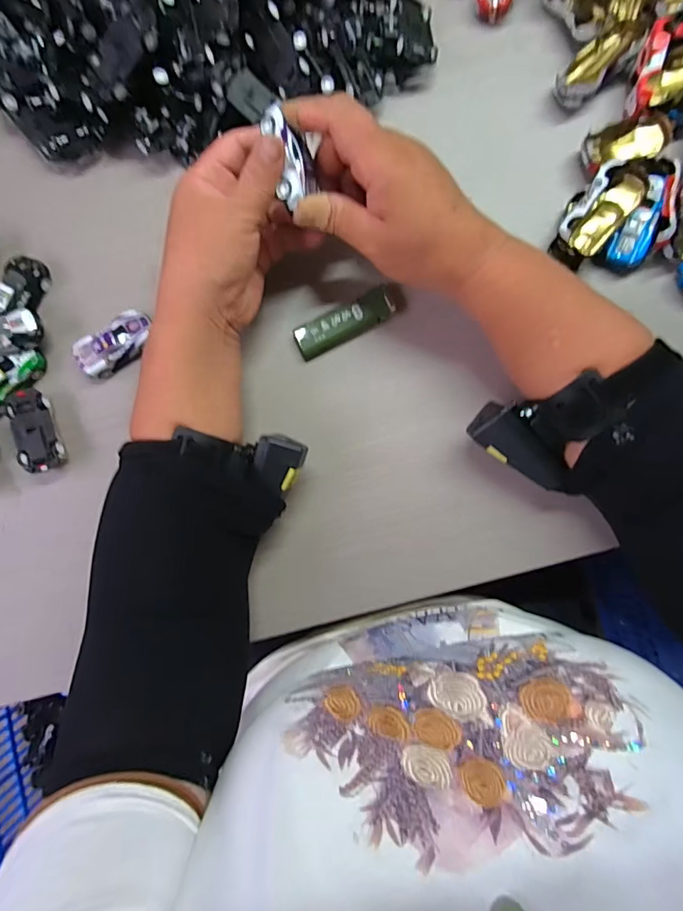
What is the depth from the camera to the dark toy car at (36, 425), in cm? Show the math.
Opposite edges: (24, 389), (45, 472)
Real size across the view: about 6.8 cm
Apparent size = sqrt((45 - 24)^2 + (472 - 389)^2) = 86 px
Focal length: about 460 px
Depth = focal length * real size / apparent size = 460 * 6.8 / 86 = 36.4 cm
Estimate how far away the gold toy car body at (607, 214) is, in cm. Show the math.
Opposite edges: (642, 175), (575, 250)
Real size across the view: about 7.4 cm
Apparent size = sqrt((642 - 575)^2 + (250 - 175)^2) = 101 px
Depth = focal length * real size / apparent size = 460 * 7.4 / 101 = 33.7 cm
